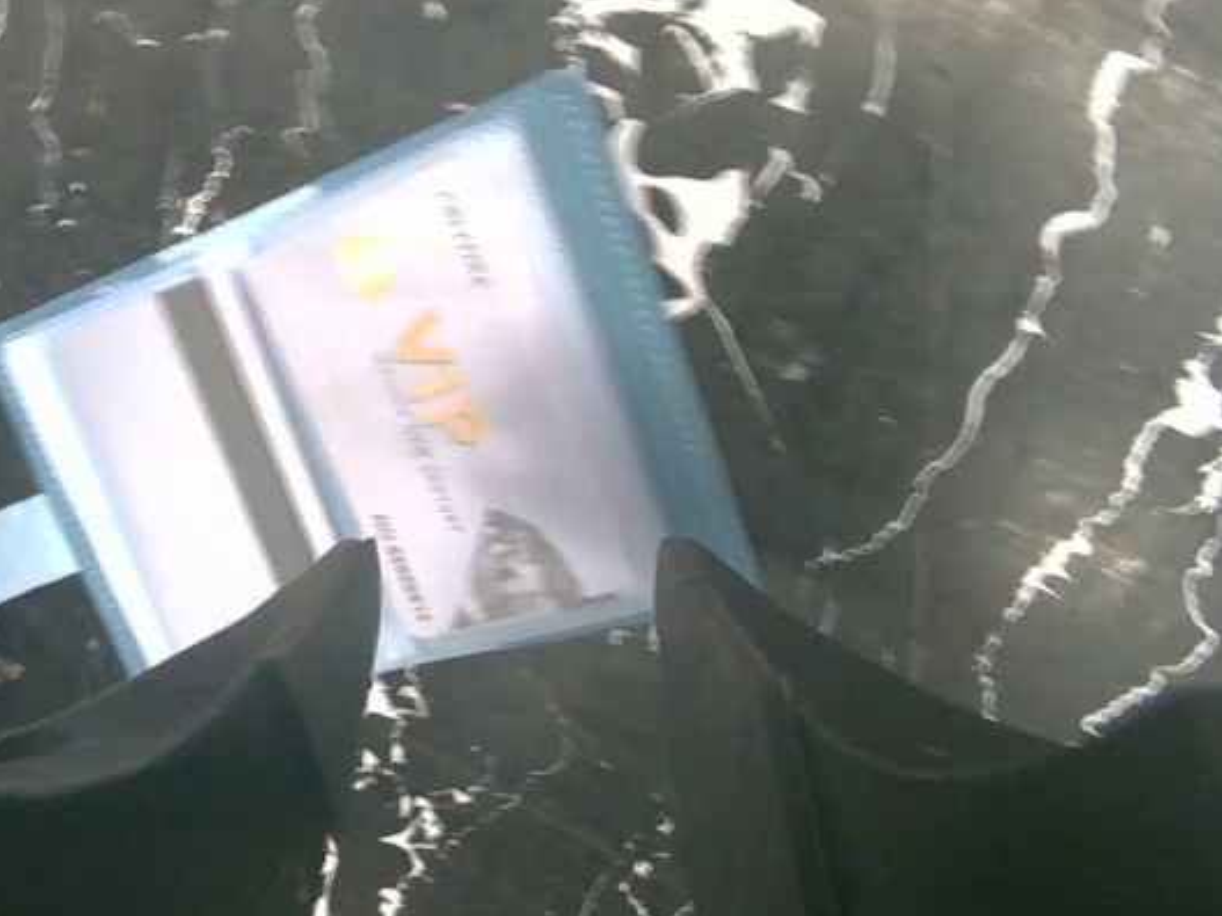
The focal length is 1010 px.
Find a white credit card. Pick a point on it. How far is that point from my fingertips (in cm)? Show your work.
Where the fingertips would meet: pixel (515, 561), depth ~ 14.9 cm
White credit card: pixel (413, 295), depth ~ 20.2 cm
Forward = object depth - fingertip depth = 20.2 - 14.9 = 5.3 cm
Right of the fingertips ~ -2.1 cm
Down from the fingertips ~ -4.6 cm
Straight-line distance = sqrt(forward**2 + right**2 + down**2) = sqrt(5.3**2 + (-2.1)**2 + (-4.6)**2) = 7.3 cm
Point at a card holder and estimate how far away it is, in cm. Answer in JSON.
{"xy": [379, 369], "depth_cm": 20.9}
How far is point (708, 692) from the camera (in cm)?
10.0
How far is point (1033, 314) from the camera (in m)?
0.166
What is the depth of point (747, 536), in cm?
19.4
